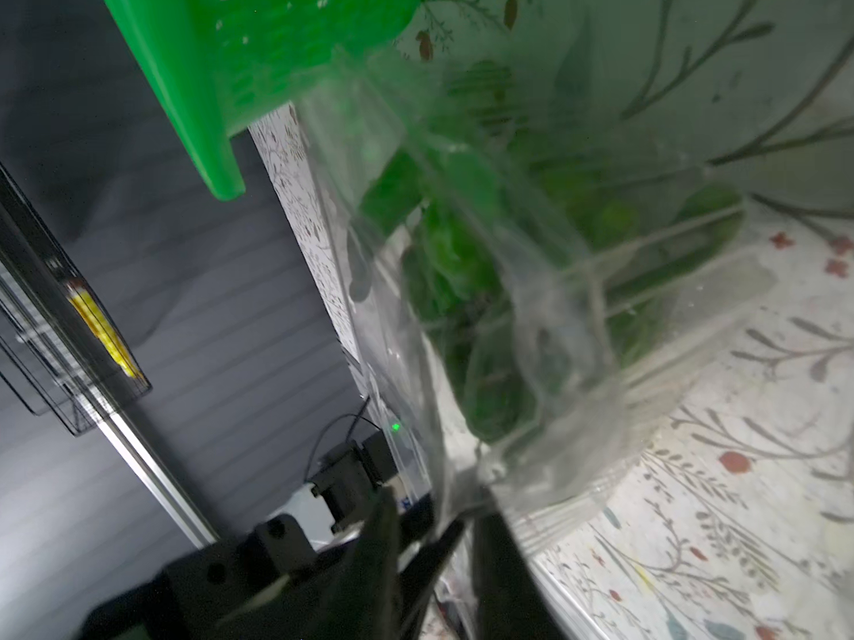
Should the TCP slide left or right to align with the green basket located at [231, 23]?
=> Left
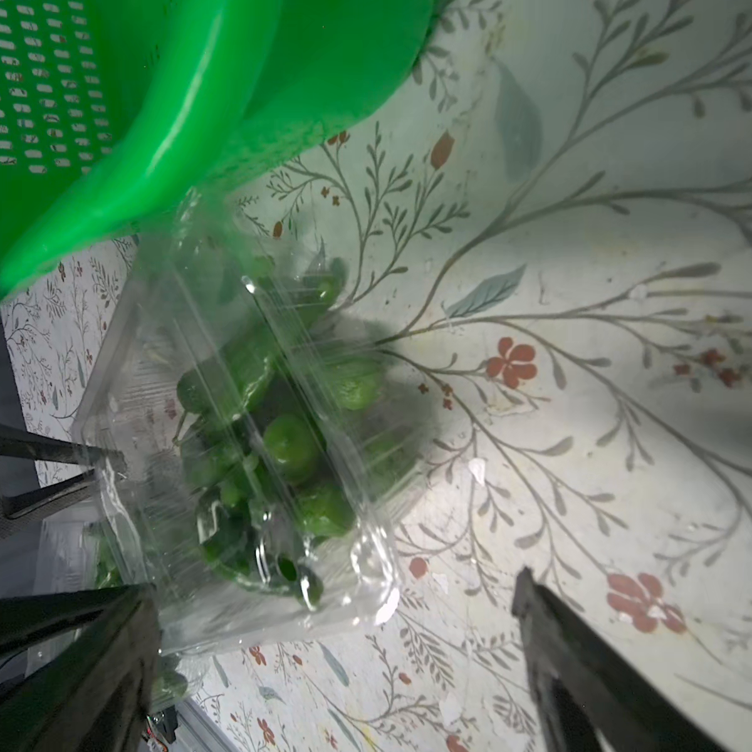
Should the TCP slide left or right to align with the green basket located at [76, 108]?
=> Left
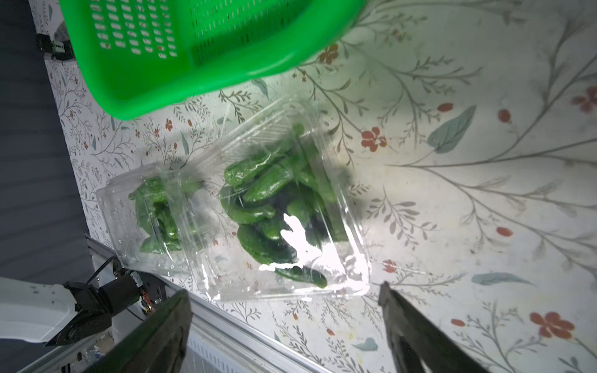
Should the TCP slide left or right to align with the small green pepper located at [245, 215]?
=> Left
